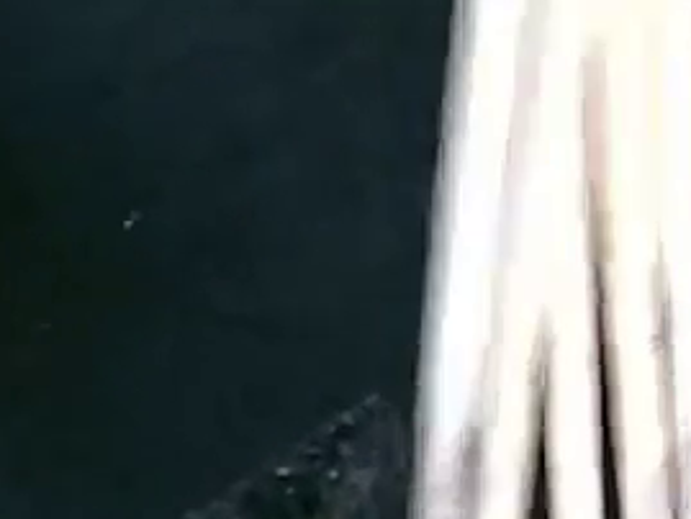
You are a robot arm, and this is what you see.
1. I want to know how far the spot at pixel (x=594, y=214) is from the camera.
~4.9 in
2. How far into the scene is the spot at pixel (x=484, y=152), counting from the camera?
~4.9 in
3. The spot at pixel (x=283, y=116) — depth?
~5.0 in
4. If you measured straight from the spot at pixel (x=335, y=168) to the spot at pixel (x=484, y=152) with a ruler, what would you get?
~0.6 in
